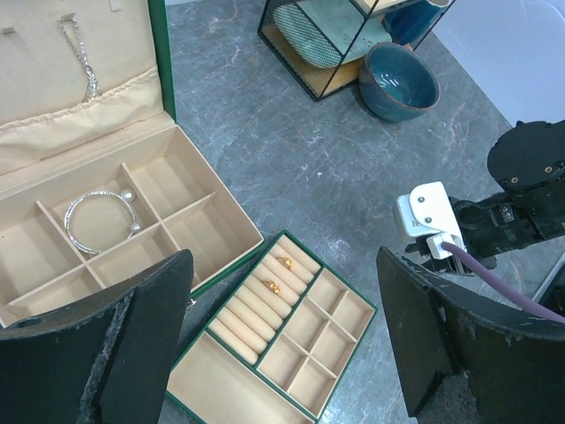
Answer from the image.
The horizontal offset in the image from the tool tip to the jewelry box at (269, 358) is 1.8 centimetres left.
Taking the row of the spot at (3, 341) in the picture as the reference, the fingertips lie above it.
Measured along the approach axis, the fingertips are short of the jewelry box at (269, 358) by 3.7 centimetres.
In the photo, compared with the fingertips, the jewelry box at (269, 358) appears lower.
